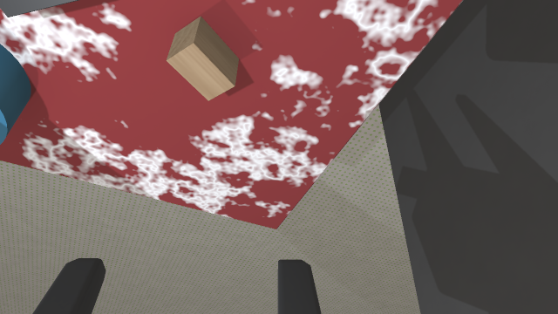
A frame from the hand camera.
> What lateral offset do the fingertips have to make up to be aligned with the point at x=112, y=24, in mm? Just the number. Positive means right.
-110
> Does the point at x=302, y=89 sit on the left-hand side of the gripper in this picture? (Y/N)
N
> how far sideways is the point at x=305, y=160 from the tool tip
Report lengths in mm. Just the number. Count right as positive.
48
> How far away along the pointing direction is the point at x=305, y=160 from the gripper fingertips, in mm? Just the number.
295
